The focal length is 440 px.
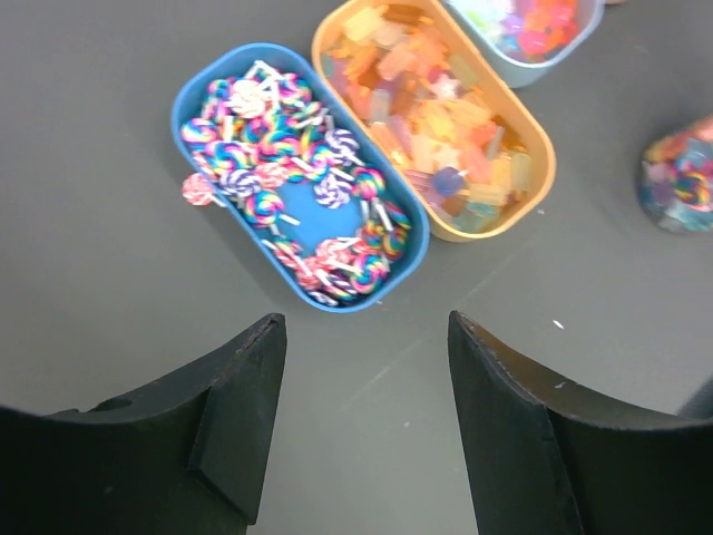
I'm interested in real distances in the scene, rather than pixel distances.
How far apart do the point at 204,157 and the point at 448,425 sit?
258 mm

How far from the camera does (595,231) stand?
0.350m

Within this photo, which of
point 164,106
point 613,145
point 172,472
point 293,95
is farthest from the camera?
point 613,145

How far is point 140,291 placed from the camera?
0.312 m

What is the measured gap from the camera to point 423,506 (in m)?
0.323

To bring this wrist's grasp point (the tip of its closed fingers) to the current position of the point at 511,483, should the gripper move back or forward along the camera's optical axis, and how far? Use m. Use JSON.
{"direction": "back", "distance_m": 0.066}

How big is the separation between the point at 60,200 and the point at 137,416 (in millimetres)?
317

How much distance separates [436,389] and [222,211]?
208 millimetres

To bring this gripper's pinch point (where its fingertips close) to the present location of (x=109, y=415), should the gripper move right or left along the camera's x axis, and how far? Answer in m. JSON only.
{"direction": "left", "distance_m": 0.038}

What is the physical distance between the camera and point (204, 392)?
82 mm

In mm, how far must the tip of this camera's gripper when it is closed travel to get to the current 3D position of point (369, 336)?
180

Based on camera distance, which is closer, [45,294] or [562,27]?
[45,294]

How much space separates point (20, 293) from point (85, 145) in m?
0.115

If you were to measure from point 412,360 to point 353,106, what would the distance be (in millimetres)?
193

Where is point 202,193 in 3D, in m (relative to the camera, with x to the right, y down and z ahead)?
(-0.116, -0.054, 0.316)

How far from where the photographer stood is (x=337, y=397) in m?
0.321

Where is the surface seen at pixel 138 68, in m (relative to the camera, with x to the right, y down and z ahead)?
(-0.167, -0.149, 0.322)

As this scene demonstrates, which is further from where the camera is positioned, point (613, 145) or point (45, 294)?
point (613, 145)

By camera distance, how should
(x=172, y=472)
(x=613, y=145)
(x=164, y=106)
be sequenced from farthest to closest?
1. (x=613, y=145)
2. (x=164, y=106)
3. (x=172, y=472)

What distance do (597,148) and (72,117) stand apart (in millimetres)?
407

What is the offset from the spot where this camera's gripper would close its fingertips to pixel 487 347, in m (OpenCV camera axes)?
(0.031, 0.001, -0.040)

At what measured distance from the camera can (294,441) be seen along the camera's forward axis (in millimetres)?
316

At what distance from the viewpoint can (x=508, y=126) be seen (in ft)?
1.065

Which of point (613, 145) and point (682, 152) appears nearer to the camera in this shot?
point (682, 152)

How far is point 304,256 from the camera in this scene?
12.56 inches

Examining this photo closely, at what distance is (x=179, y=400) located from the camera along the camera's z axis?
76mm

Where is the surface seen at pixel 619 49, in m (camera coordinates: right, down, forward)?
(0.217, -0.184, 0.362)
